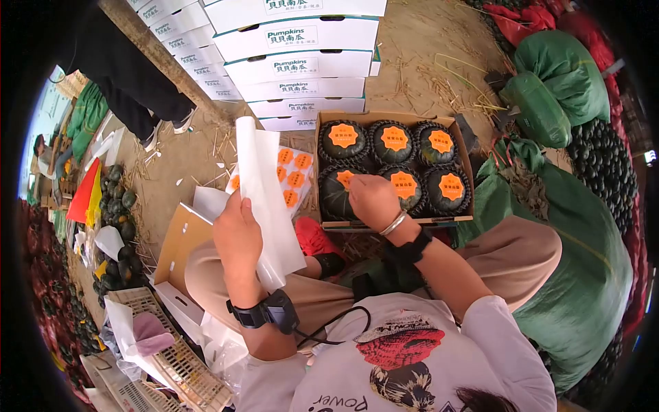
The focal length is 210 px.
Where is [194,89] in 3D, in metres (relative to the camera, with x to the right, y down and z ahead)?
(-0.420, -0.359, 0.416)

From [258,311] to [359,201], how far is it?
22.2 cm

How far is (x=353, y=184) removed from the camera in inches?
13.47

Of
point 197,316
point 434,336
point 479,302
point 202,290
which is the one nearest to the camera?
point 434,336

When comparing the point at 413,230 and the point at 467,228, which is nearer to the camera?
the point at 413,230

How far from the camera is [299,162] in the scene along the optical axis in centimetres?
69.2

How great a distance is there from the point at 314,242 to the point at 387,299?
0.998 ft

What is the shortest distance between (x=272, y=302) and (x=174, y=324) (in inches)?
29.78

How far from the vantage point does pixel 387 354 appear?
8.00 inches

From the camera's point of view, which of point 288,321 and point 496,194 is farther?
point 496,194

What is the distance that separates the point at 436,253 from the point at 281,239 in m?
0.257

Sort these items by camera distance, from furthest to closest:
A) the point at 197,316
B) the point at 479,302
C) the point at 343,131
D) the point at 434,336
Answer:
the point at 197,316 > the point at 343,131 > the point at 479,302 > the point at 434,336

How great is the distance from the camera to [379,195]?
31.5cm

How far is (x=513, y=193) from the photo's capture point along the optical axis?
67.8 cm

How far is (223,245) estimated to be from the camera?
0.765 feet

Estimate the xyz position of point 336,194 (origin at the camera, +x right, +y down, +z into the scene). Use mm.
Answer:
(-8, -40, 421)

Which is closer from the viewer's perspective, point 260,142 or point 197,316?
point 260,142

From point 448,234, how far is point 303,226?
1.444 ft

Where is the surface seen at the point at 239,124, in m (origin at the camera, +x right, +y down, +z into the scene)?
(-0.149, -0.133, 0.267)

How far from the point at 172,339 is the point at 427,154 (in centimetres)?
100.5

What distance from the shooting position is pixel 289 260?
35.9 centimetres

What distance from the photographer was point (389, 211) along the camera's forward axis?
0.324m

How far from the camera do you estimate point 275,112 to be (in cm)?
60.0
